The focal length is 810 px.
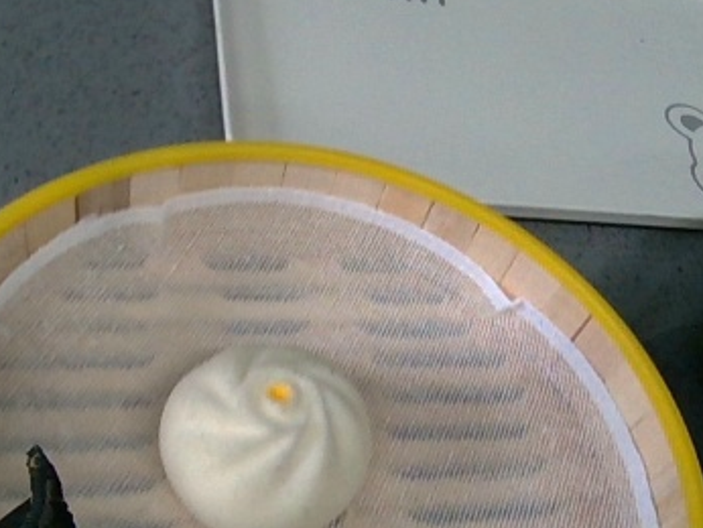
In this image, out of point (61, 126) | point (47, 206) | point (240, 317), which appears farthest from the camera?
point (61, 126)

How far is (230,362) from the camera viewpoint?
216mm

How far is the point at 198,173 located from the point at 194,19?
7.94 inches

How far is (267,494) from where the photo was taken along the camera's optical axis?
196mm

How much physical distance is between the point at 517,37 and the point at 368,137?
16.7 centimetres

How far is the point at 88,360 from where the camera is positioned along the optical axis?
0.769 ft

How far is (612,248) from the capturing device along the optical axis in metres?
0.380

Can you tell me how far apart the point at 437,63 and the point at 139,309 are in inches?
10.66

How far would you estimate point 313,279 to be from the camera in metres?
0.279

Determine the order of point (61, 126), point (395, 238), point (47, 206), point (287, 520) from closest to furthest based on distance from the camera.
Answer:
point (287, 520), point (47, 206), point (395, 238), point (61, 126)

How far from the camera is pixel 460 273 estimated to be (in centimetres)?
28.1

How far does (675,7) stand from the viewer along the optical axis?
1.963 ft

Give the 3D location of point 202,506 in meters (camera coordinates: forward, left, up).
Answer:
(0.201, 0.038, -0.062)

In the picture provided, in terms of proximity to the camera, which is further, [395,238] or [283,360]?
[395,238]

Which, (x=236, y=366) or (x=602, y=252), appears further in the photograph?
(x=602, y=252)

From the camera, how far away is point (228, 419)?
200 millimetres

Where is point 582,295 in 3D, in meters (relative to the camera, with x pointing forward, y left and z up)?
(0.258, -0.073, -0.010)

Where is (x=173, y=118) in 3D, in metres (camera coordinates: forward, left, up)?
(0.366, 0.079, 0.064)

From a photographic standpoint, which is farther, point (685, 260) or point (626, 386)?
point (685, 260)

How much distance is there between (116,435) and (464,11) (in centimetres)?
38.5

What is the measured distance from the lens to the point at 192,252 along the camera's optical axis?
0.265 meters

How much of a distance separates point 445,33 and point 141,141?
8.62 inches

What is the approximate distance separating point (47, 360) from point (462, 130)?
25.5 centimetres
